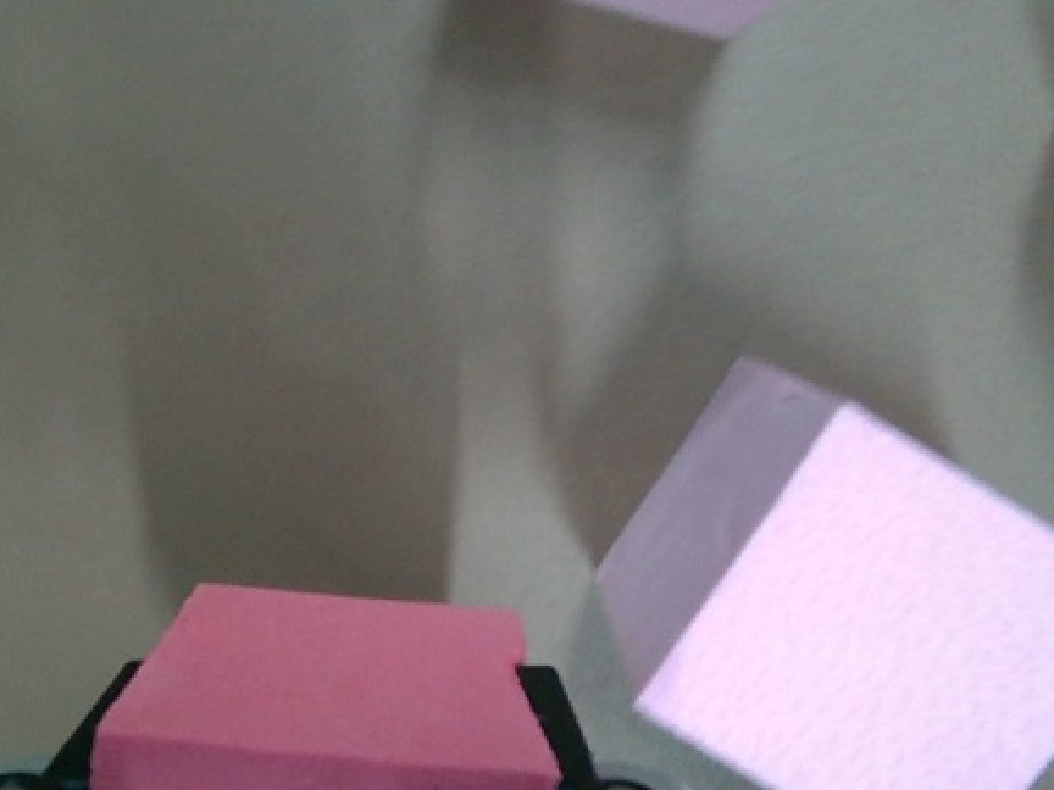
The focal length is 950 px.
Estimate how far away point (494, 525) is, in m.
0.22
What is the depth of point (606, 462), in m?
0.21
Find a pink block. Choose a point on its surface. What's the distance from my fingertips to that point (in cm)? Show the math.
Where the fingertips would meet: pixel (341, 740), depth: about 16.4 cm
Pink block: pixel (840, 615), depth: about 14.9 cm
Ahead = object depth - fingertip depth = 14.9 - 16.4 = -1.5 cm
Right of the fingertips: about 8.0 cm
Down from the fingertips: about -2.5 cm
Straight-line distance = sqrt(ahead^2 + right^2 + down^2) = sqrt((-1.5)^2 + 8.0^2 + (-2.5)^2) = 8.5 cm
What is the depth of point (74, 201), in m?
0.22
